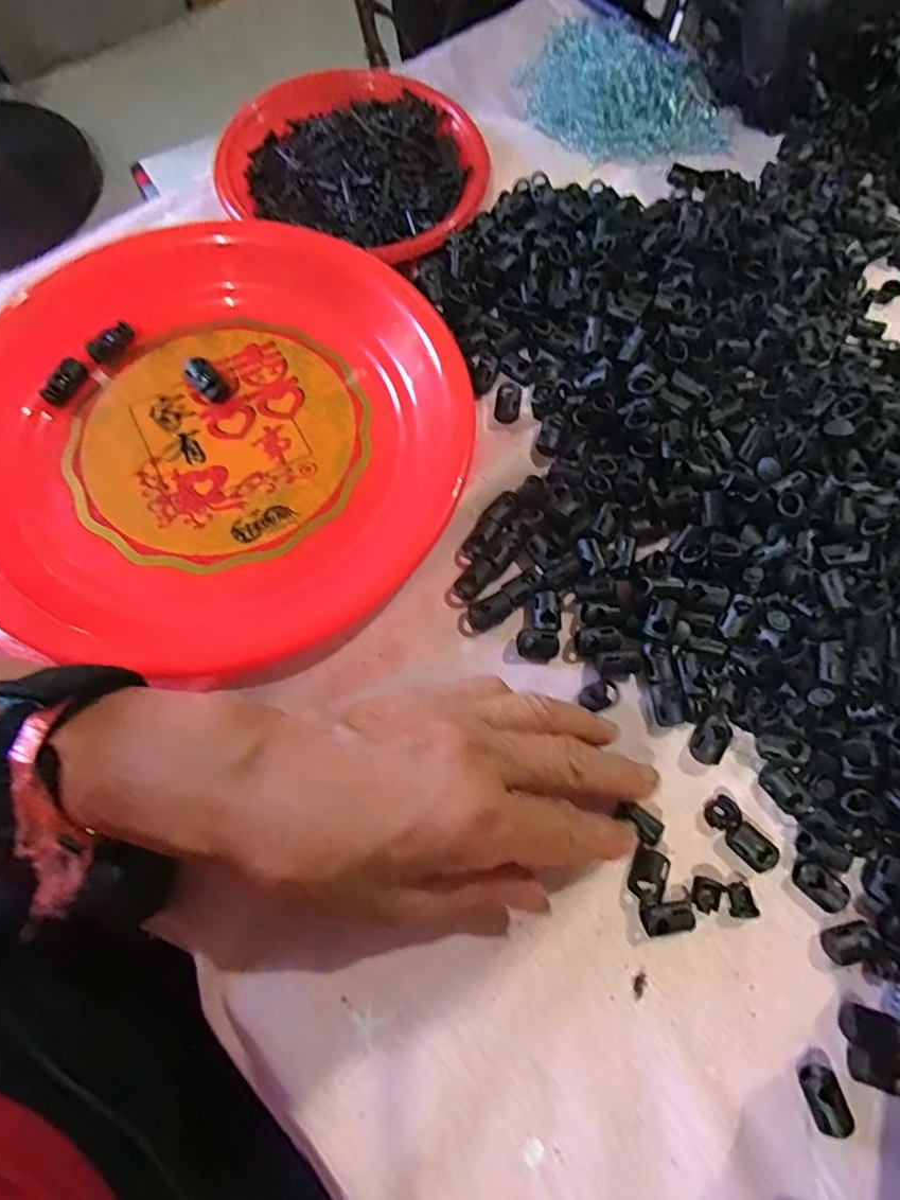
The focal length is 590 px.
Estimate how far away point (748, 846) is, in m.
0.252
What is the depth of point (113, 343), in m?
0.331
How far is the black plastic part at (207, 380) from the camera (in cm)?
32.0
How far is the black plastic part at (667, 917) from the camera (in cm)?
24.4
